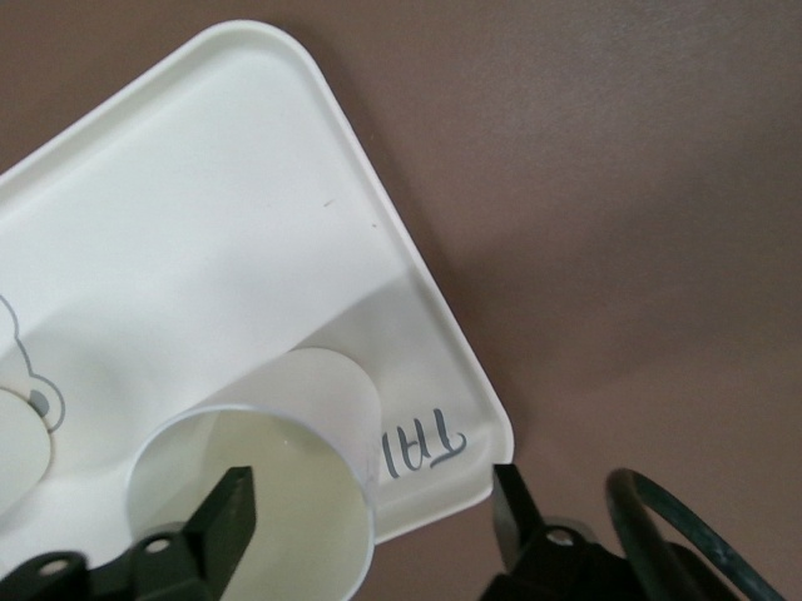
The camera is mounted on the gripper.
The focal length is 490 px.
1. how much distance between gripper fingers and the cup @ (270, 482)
60 mm
